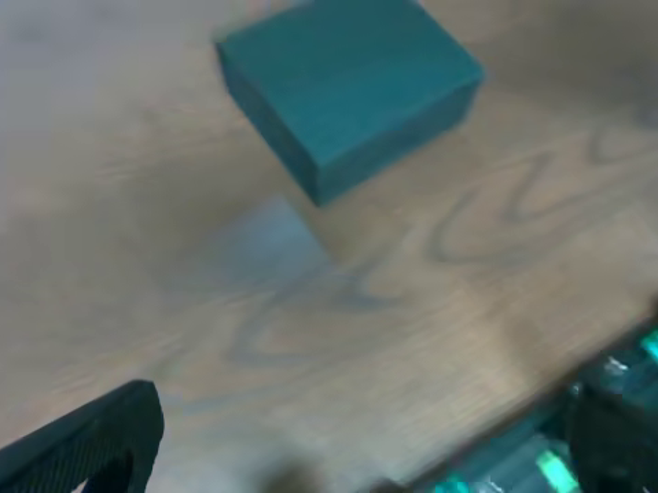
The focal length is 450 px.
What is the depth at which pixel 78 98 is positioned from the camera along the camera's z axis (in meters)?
0.518

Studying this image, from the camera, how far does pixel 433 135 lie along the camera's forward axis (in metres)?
0.482

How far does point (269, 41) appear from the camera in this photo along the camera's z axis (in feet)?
1.440

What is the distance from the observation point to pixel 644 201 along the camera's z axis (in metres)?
0.469

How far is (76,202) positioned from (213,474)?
0.296 metres

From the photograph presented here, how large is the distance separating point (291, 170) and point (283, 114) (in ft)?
0.239

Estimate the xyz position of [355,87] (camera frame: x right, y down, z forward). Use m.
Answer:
(0.025, -0.149, 0.417)

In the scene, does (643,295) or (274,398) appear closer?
(274,398)

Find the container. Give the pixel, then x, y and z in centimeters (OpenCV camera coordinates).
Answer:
[348,83], at (1.9, -15.4, 41.9)

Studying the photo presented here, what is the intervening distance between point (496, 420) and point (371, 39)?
0.380m

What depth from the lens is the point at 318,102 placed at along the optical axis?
409 millimetres

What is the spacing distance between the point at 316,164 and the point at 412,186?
134 millimetres

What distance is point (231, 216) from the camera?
46.0cm

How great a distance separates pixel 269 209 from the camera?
463 mm

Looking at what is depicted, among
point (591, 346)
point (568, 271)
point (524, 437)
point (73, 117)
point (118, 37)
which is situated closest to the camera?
point (524, 437)

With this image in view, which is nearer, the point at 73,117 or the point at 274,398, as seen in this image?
the point at 274,398

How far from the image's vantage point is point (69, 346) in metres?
0.408

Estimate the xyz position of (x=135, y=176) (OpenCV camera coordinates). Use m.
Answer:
(-0.200, -0.073, 0.477)
